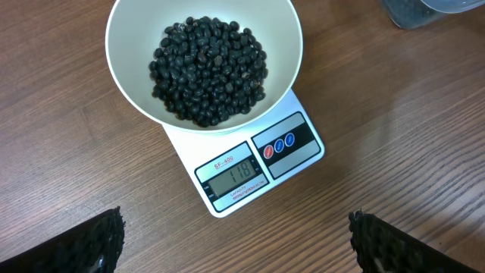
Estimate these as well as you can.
What is the separation between the fingertips and the display? Round it. 18 cm
In gripper-forward terms, how far away is the scale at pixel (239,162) from the tips? Round it. 17 cm
What translation of the gripper, in its own frame, lands the fingertips on the bean-filled bowl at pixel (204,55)? Round it. left: 4 cm, up: 4 cm, forward: 20 cm
